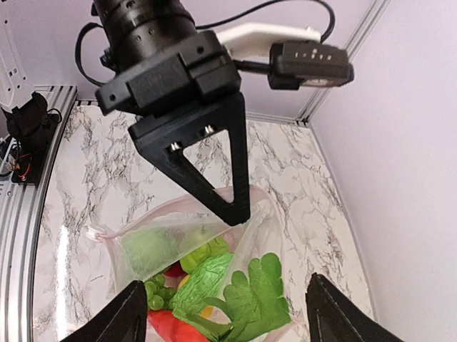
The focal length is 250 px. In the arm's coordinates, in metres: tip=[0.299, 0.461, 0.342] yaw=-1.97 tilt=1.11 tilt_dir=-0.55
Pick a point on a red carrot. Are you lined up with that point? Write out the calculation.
Red carrot: at (172, 329)
Spot straight below the gripper: (172, 312)
Error right in the image ≈ -0.008 m
Error up in the image ≈ -0.020 m
Image right, in the arm's axes = (cos(yaw), sin(yaw)) = (cos(-1.97), sin(-1.97)) = (-0.389, -0.921)
Image up, in the arm's axes = (-sin(yaw), cos(yaw)) = (0.921, -0.389)
Move = error right · image right + error up · image up = -0.008 · (-0.389, -0.921) + (-0.020) · (0.921, -0.389) = (-0.015, 0.015) m
New position = tip + move = (0.299, 0.461) + (-0.015, 0.015) = (0.284, 0.476) m
Length of the move = √((-0.015)² + 0.015²) = 0.021 m
Lined up (within 0.02 m)? 0.021 ≥ 0.02, so no
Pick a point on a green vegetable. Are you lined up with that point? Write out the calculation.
Green vegetable: at (218, 246)
Spot straight below the gripper: (172, 312)
Error right in the image ≈ 0.050 m
Error up in the image ≈ 0.086 m
Image right, in the arm's axes = (cos(yaw), sin(yaw)) = (cos(-1.97), sin(-1.97)) = (-0.389, -0.921)
Image up, in the arm's axes = (-sin(yaw), cos(yaw)) = (0.921, -0.389)
Move = error right · image right + error up · image up = 0.050 · (-0.389, -0.921) + 0.086 · (0.921, -0.389) = (0.060, -0.080) m
New position = tip + move = (0.299, 0.461) + (0.060, -0.080) = (0.359, 0.381) m
Length of the move = √(0.060² + (-0.080)²) = 0.100 m
Lined up (within 0.02 m)? 0.100 ≥ 0.02, so no
